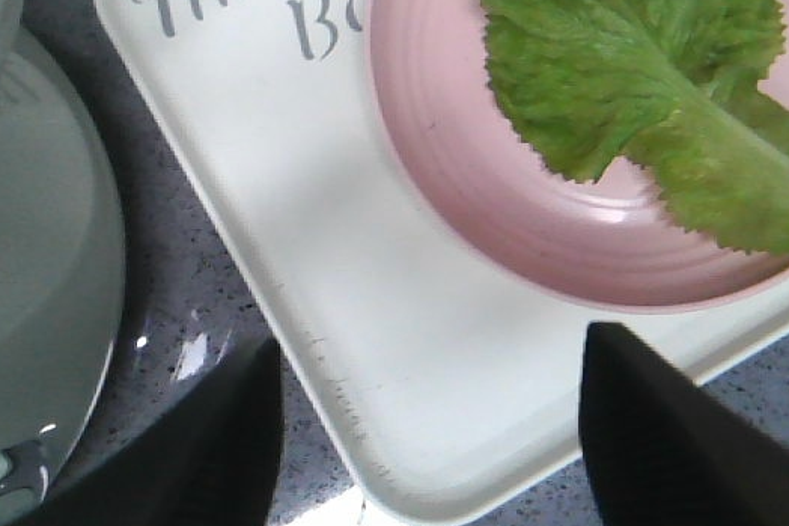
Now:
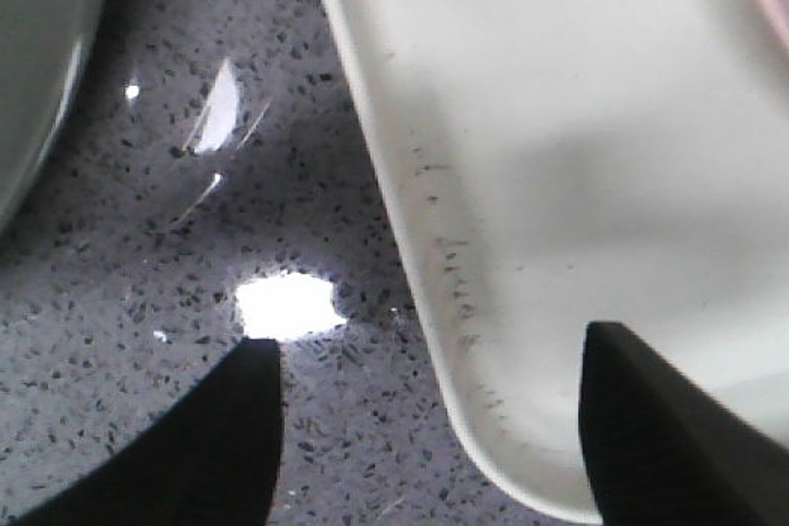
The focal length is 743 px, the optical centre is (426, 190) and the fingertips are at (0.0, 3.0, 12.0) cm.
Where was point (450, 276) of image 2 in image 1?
[341, 401]
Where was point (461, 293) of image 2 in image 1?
[350, 409]
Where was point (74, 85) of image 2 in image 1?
[111, 352]
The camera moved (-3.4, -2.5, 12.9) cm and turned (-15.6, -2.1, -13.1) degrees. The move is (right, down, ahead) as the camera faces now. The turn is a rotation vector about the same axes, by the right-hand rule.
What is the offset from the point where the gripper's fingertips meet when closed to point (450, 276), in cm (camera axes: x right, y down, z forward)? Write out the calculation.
Same point in image 1: (341, 401)
Lens distortion: small
With the camera's turn undone = (341, 401) rotated by (15.6, 2.1, 13.1) degrees = (350, 174)
Parallax in y = 174 - 276 = -102 px
Pixels from centre = 174 - 190 = -16 px
Depth = (focal length * move down - pixels from centre * move ahead) / parallax = (743 * (-2.5) - (-16) * 12.9) / (-102) = (-1857.5 - (-206.4)) / (-102) = -1651.1 / (-102) = 16.2 cm
Right of the camera = (x - centre x) * depth / focal length = (450 - 426) * 16.2 / 743 = 0.5 cm
Down from the camera = (y - centre y) * depth / focal length = (276 - 190) * 16.2 / 743 = 1.9 cm
From the fingertips = (right, down, depth) - fingertips = (0.5, 1.9, 16.2) - (0.0, 3.0, 12.0) = (0.5, -1.1, 4.2) cm
Between the fingers? no
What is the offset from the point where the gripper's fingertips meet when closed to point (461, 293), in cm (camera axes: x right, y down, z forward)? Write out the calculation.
Same point in image 1: (350, 409)
Lens distortion: small
With the camera's turn undone = (350, 409) rotated by (15.6, 2.1, 13.1) degrees = (357, 183)
Parallax in y = 183 - 293 = -110 px
Pixels from centre = 183 - 190 = -7 px
Depth = (focal length * move down - pixels from centre * move ahead) / parallax = (743 * (-2.5) - (-7) * 12.9) / (-110) = (-1857.5 - (-90.3)) / (-110) = -1767.2 / (-110) = 16.1 cm
Right of the camera = (x - centre x) * depth / focal length = (461 - 426) * 16.1 / 743 = 0.8 cm
Down from the camera = (y - centre y) * depth / focal length = (293 - 190) * 16.1 / 743 = 2.2 cm
From the fingertips = (right, down, depth) - fingertips = (0.8, 2.2, 16.1) - (0.0, 3.0, 12.0) = (0.8, -0.8, 4.1) cm
Between the fingers? no
